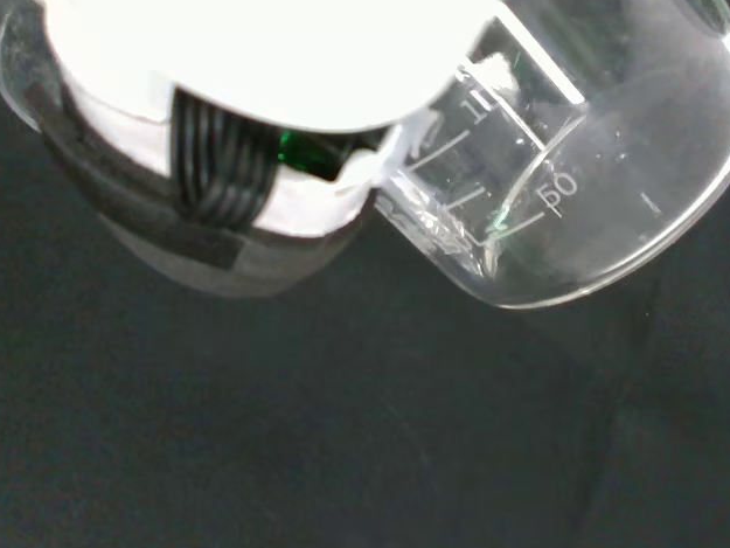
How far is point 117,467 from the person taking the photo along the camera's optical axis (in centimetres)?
22.6

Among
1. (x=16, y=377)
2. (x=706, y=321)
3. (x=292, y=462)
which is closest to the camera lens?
(x=16, y=377)

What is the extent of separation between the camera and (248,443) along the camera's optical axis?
245 millimetres

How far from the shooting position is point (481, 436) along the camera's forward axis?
11.35 inches

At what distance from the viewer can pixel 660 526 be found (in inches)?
12.83

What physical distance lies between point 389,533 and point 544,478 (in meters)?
0.076

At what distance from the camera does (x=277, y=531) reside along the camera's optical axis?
9.70 inches

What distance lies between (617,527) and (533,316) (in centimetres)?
10.1

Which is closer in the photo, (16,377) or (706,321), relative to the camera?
(16,377)

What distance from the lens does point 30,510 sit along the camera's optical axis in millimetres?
214

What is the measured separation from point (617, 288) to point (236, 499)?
0.195m

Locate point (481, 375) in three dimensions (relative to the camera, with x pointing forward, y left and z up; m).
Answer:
(0.291, -0.048, -0.042)

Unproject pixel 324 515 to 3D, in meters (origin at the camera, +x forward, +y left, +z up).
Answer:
(0.255, 0.015, -0.086)

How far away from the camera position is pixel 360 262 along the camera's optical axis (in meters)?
0.272

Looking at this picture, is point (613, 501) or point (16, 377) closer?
point (16, 377)

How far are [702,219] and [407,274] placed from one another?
0.569ft

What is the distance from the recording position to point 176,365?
0.237 metres

